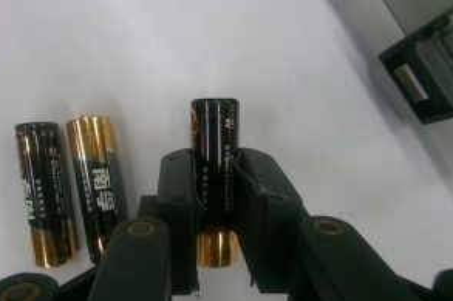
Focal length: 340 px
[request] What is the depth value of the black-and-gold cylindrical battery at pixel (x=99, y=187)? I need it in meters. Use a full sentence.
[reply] Seen from the camera, the black-and-gold cylindrical battery at pixel (x=99, y=187) lies at a depth of 0.109 meters.
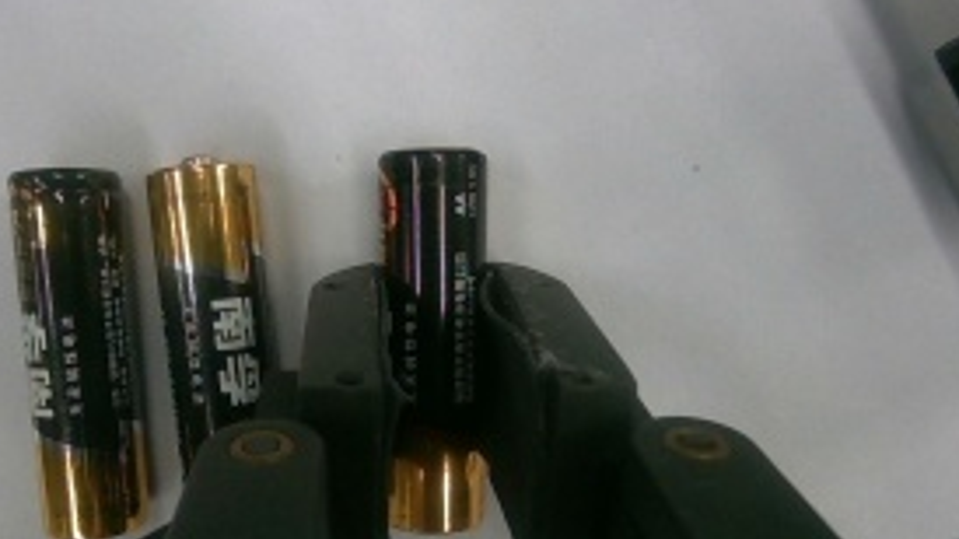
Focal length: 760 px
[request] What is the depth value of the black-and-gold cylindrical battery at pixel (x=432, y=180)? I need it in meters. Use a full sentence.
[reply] Seen from the camera, the black-and-gold cylindrical battery at pixel (x=432, y=180) lies at a depth of 0.086 meters.
